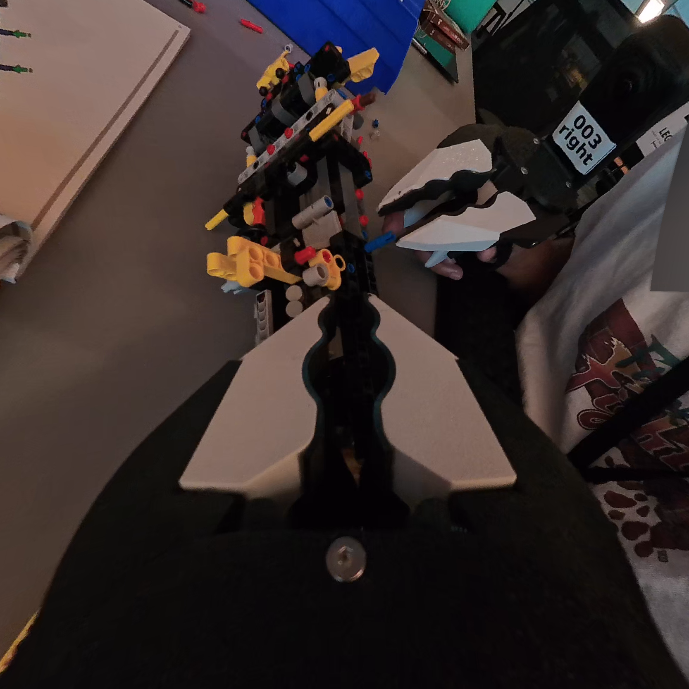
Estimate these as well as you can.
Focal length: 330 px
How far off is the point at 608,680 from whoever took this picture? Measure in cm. 4
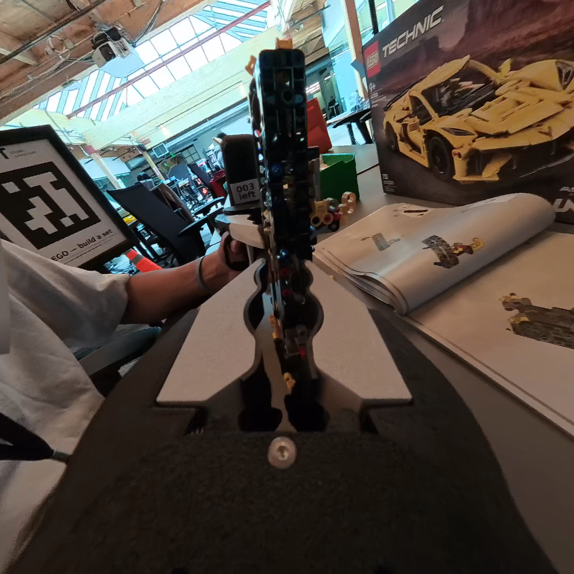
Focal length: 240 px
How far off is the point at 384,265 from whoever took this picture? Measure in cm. 29
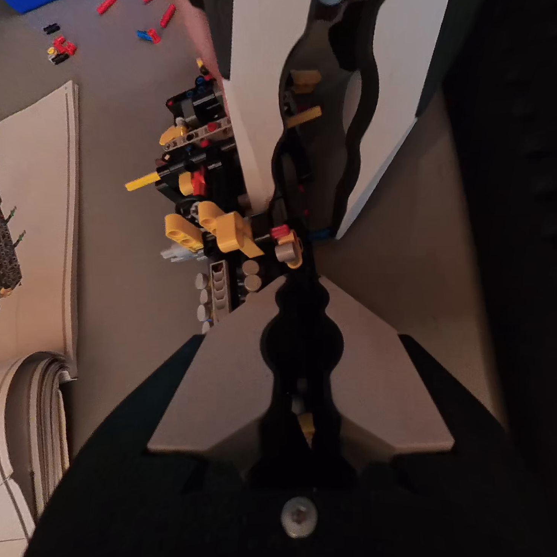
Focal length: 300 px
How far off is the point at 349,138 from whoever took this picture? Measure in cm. 14
